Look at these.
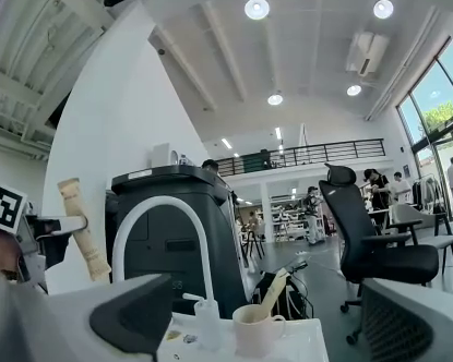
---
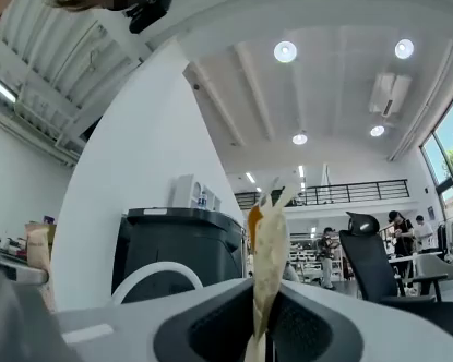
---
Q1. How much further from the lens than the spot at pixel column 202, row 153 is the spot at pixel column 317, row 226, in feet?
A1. By about 7 ft.

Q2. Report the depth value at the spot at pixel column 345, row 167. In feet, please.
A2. Depth: 17 ft.

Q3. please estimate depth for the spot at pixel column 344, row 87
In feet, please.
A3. It's about 13 ft away.

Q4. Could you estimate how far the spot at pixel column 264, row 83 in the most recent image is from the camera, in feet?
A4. Somewhere near 16 ft.

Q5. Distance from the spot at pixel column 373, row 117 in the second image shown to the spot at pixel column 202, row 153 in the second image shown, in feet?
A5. Straight line: 19 ft.

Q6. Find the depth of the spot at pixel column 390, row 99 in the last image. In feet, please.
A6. The camera is 9 ft from the spot at pixel column 390, row 99 in the last image.

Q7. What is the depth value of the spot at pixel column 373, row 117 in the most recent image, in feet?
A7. I'd estimate 13 ft.

